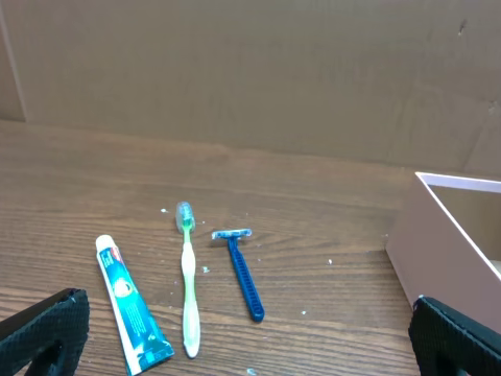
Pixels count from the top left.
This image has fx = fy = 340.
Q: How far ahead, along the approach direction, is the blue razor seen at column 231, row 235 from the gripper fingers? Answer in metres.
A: It's 0.241 metres.
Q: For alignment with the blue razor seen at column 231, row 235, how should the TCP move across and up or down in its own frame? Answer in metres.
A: The gripper should go 0.017 metres to the left and 0.137 metres down.
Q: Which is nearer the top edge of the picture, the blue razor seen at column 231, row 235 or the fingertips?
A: The blue razor seen at column 231, row 235 is closer to the top edge than the fingertips.
